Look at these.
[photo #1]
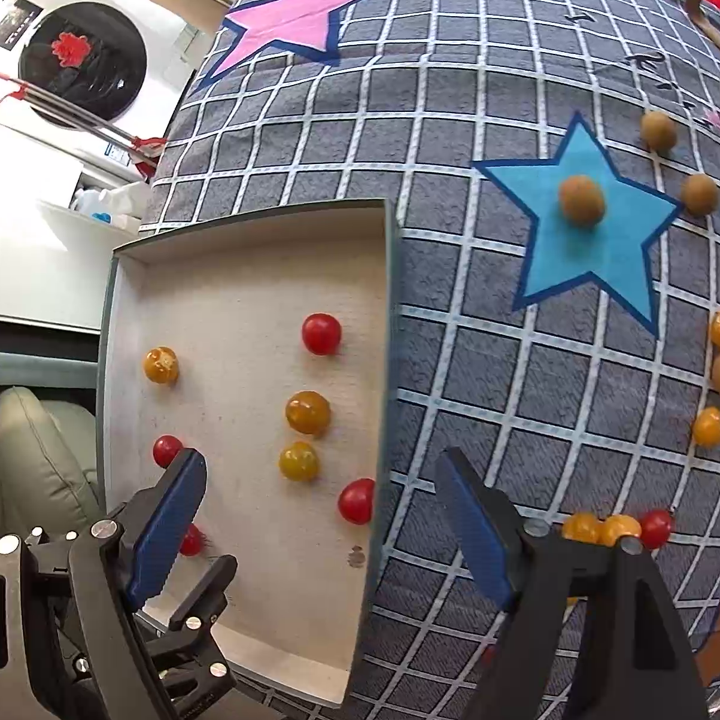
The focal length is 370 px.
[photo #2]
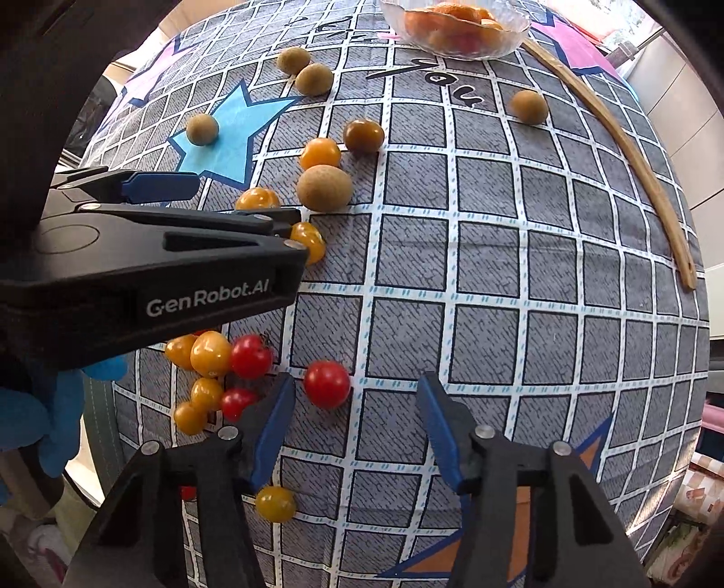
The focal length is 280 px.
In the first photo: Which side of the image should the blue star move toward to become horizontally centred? left
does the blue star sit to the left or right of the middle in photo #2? left
